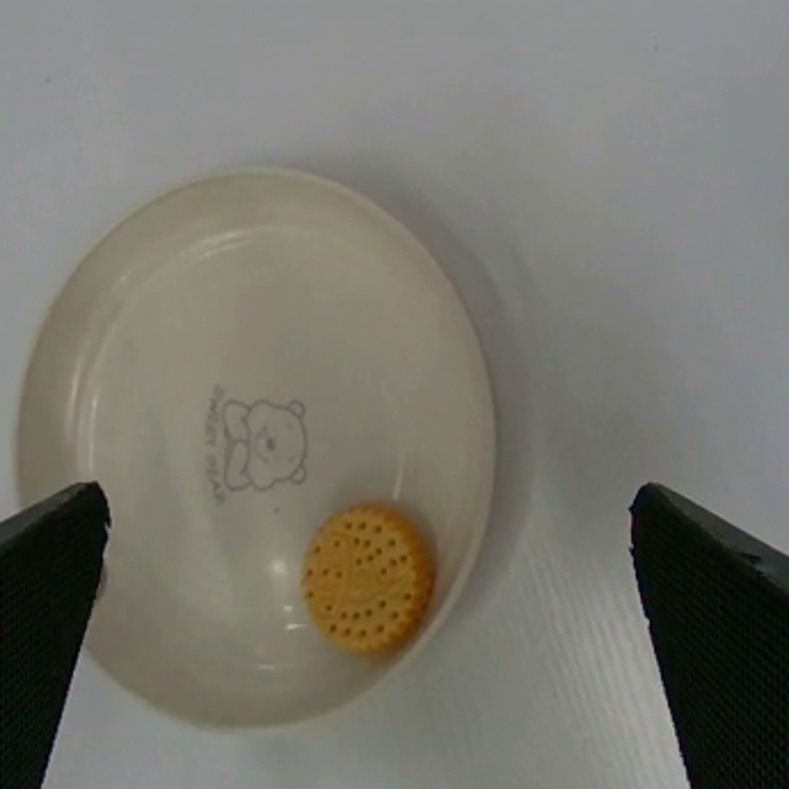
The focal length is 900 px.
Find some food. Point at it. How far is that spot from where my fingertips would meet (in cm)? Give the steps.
Where the fingertips would meet: pixel (361, 497), depth ≈ 14.9 cm
Food: pixel (371, 563), depth ≈ 29.3 cm
Forward = object depth − fingertip depth = 29.3 − 14.9 = 14.4 cm
Right of the fingertips ≈ 0.0 cm
Down from the fingertips ≈ 4.1 cm
Total distance = √(forward² + right² + down²) = √(14.4² + 0.0² + 4.1²) = 15.0 cm
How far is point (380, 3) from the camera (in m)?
0.33
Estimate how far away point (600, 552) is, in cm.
28.4
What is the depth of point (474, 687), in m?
0.30
